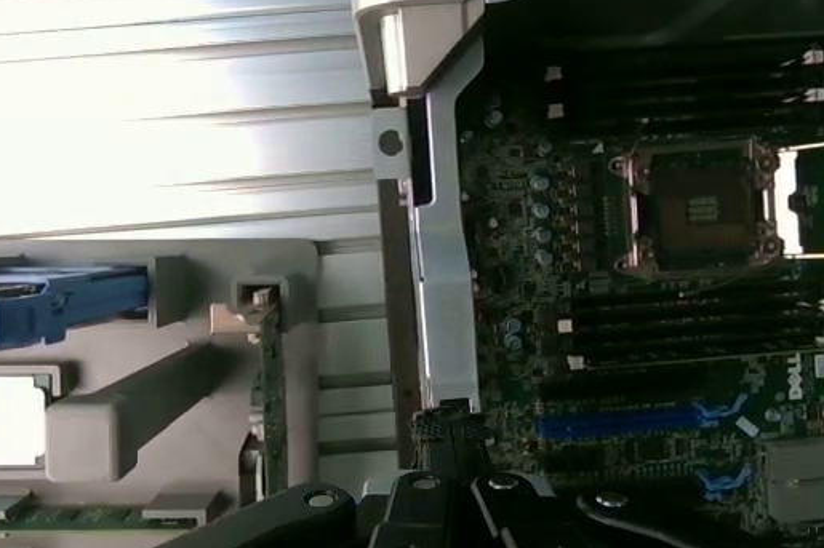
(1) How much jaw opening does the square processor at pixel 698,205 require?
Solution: 0.080 m.
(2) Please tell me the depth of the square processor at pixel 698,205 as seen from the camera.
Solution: 0.351 m.
